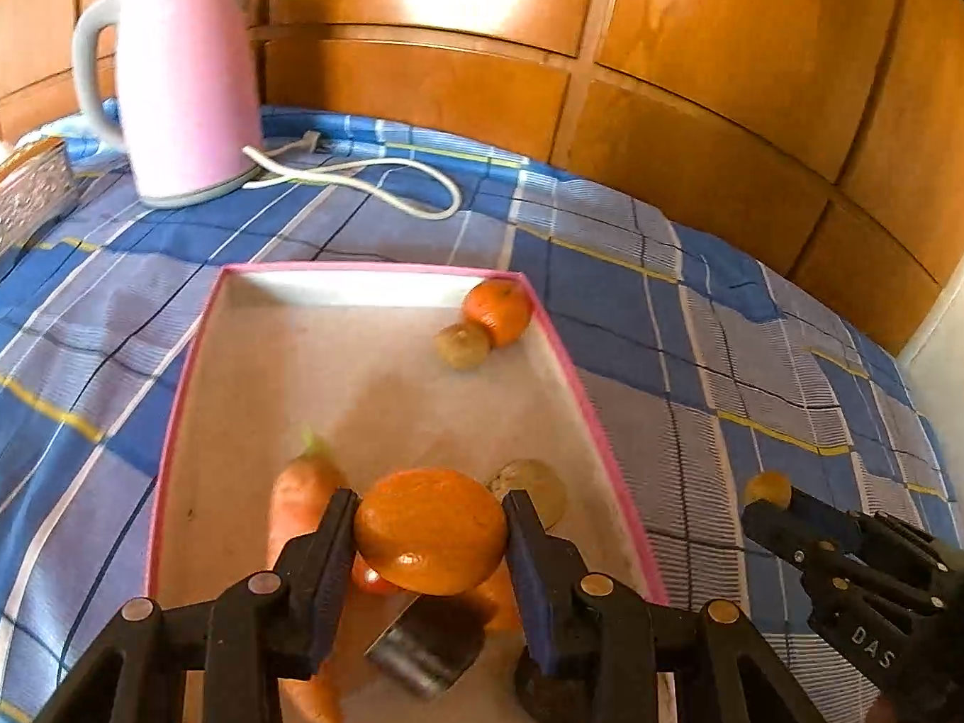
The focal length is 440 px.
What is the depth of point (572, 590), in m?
0.074
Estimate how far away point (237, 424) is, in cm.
19.7
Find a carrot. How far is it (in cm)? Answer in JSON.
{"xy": [297, 500], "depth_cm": 14.6}
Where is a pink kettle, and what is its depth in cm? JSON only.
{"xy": [176, 83], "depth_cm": 26.2}
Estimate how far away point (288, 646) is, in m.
0.064
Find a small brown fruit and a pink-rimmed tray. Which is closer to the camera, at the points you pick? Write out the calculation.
Small brown fruit: pixel (463, 346), depth: about 23.0 cm
Pink-rimmed tray: pixel (197, 346), depth: about 19.0 cm
Depths: 19.0 < 23.0
Closer: pink-rimmed tray
